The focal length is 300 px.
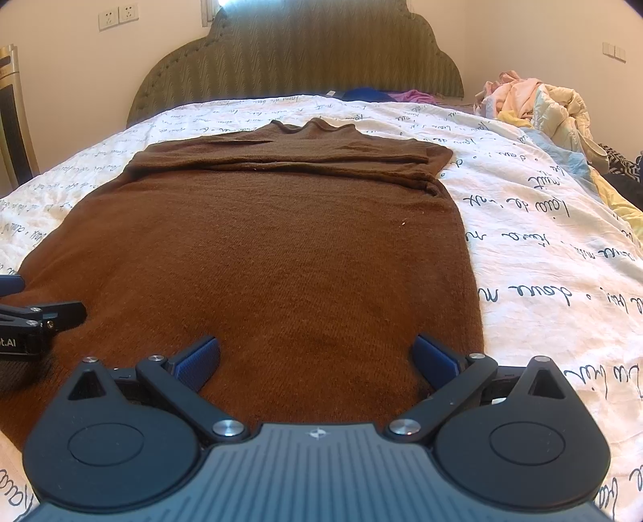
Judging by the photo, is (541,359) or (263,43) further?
(263,43)

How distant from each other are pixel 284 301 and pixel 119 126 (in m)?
1.239

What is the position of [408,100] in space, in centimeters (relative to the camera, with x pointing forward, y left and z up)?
(96.9, -34.3, 64.0)

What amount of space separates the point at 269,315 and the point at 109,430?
0.113m

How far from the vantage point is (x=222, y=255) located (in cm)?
19.7

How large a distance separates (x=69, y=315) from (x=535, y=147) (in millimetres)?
645

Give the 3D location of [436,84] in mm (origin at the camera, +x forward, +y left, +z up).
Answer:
(1617, -790, 1246)

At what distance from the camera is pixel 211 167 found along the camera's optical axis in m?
0.333

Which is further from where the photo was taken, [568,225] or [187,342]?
[568,225]

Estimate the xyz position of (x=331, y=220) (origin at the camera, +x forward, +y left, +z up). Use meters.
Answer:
(0.229, -0.010, 0.038)

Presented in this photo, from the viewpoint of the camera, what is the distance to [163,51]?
2.785ft

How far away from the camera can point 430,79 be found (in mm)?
1579

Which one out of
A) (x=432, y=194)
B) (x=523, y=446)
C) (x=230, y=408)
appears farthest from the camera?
(x=432, y=194)

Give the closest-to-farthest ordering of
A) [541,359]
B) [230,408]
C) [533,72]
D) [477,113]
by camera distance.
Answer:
[541,359], [230,408], [477,113], [533,72]

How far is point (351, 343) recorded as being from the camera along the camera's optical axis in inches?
5.60

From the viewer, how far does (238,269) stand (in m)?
0.186

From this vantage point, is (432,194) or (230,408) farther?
(432,194)

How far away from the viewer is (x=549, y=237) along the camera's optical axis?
19.7 cm

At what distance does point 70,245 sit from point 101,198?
0.095m

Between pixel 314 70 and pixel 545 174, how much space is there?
1.274 meters

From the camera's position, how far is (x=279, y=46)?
3.470ft

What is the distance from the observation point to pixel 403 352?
13.7 centimetres

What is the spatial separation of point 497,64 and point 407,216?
2151 mm
